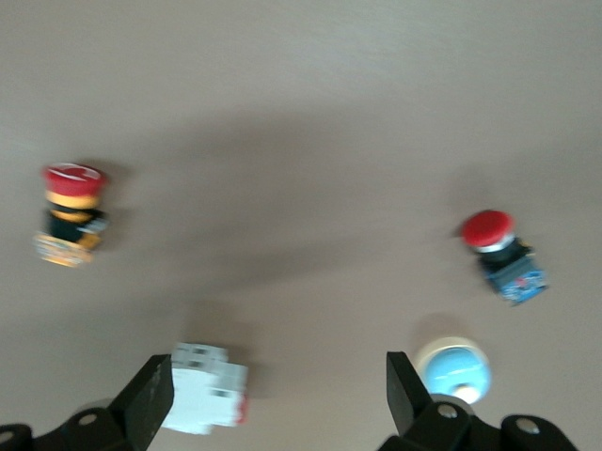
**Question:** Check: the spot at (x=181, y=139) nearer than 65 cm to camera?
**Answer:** yes

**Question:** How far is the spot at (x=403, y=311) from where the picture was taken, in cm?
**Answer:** 34.1 cm

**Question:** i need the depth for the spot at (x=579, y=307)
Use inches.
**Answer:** 13.4 in

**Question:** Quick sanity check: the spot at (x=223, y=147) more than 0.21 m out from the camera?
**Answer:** yes

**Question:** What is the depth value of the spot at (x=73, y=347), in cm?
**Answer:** 35.2 cm

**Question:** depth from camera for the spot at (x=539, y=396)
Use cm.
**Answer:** 37.9 cm

